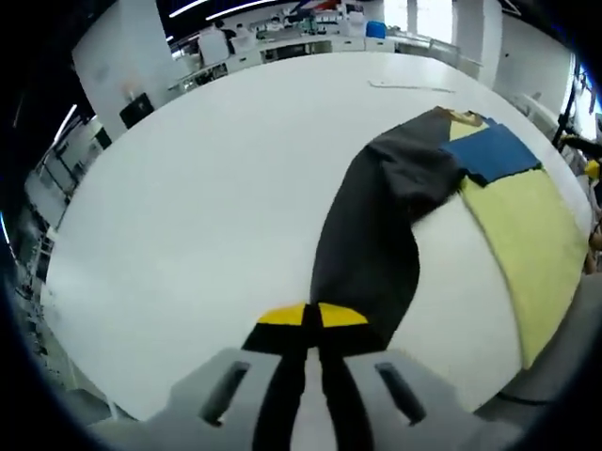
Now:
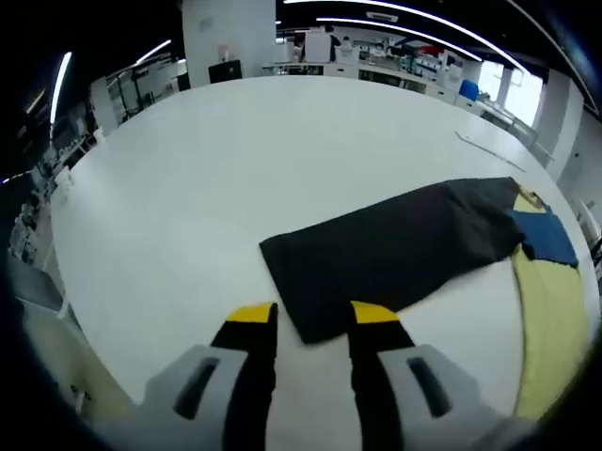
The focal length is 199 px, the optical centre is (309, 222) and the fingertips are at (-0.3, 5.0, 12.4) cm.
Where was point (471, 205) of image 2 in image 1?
[403, 156]
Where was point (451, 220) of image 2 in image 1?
[386, 181]
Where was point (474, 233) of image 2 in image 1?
[413, 186]
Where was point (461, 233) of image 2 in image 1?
[398, 192]
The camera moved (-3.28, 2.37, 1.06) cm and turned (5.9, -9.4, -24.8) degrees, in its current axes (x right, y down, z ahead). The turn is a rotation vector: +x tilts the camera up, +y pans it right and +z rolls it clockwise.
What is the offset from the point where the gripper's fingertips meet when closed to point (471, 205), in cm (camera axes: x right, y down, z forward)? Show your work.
Same point in image 1: (403, 156)
Lens distortion: too large to triangulate
Depth by eye: about 18.0 cm
Right of the camera: about 19.5 cm
Down from the camera: about -2.1 cm
From the fingertips = (right, down, depth) - fingertips = (19.5, -2.1, 18.0) - (-0.3, 5.0, 12.4) = (19.8, -7.1, 5.6) cm
Would closing now pinch that exact spot? no
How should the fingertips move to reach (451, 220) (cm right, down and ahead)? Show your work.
Same point in image 1: (386, 181)
Lens distortion: large, but it mostly cancels out here
Corrected for the turn = (386, 181) rotated by (-5.9, 9.4, 24.8) degrees = (432, 245)
Disparity in y = 245 - 220 = 25 px
Pixels from centre = 245 - 222 = 23 px
Depth = (focal length * move down - pixels from centre * move ahead) / disparity = (199 * 2.37 - 23 * 1.06) / 25 = (471.63 - 24.38) / 25 = 447.25 / 25 = 17.9 cm
Right of the camera: about 15.7 cm
Down from the camera: about -0.2 cm
From the fingertips = (right, down, depth) - fingertips = (15.7, -0.2, 17.9) - (-0.3, 5.0, 12.4) = (16.0, -5.2, 5.5) cm
Would closing now pinch that exact spot? no
